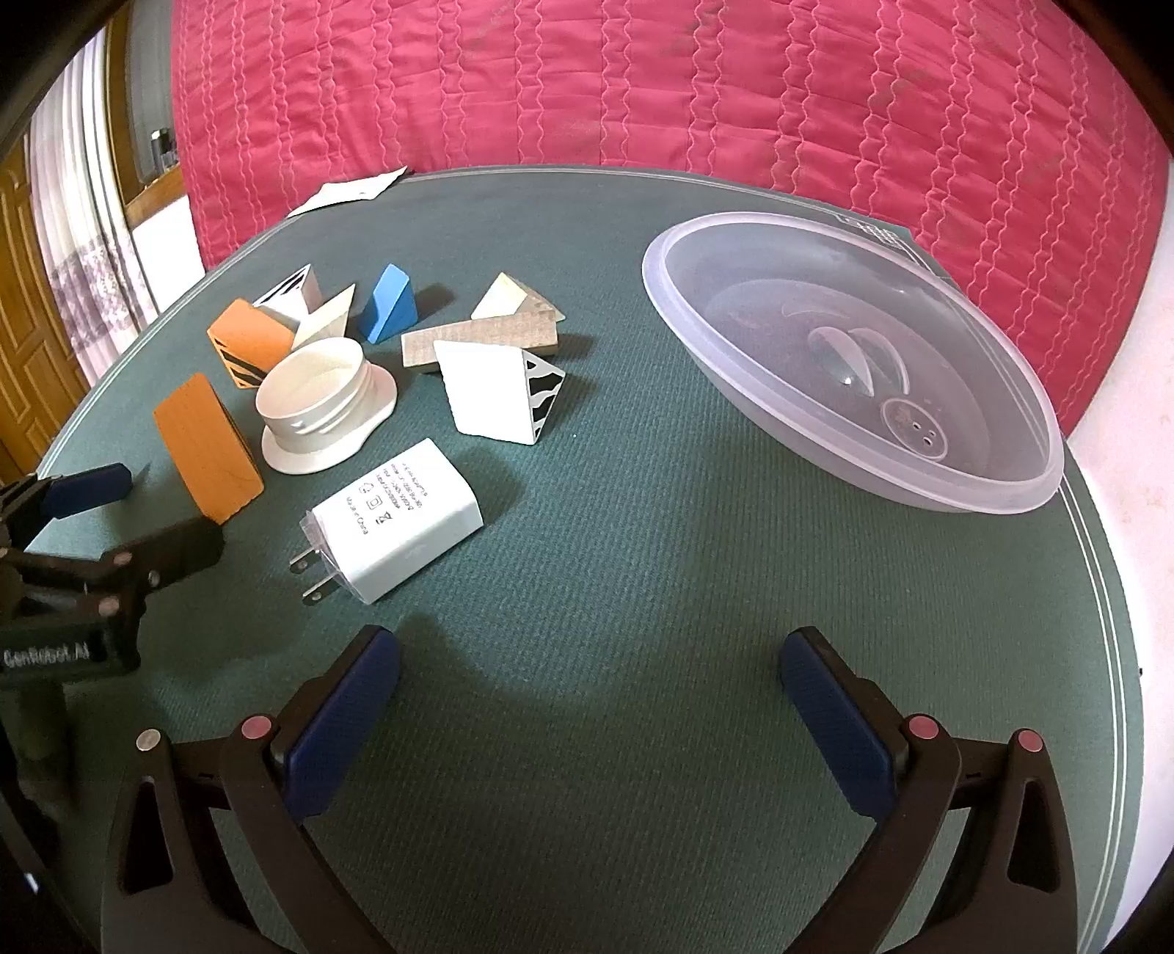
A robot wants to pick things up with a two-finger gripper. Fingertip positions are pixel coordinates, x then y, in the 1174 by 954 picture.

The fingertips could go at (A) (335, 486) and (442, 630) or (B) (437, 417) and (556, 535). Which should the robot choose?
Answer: A

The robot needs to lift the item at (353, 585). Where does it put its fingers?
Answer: [[277, 572], [541, 509]]

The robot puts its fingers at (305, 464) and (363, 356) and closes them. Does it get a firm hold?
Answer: Yes

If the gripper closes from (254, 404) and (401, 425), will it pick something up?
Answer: Yes

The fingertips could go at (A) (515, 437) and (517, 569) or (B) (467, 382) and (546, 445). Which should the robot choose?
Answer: B

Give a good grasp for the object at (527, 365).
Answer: [[429, 424], [590, 389]]

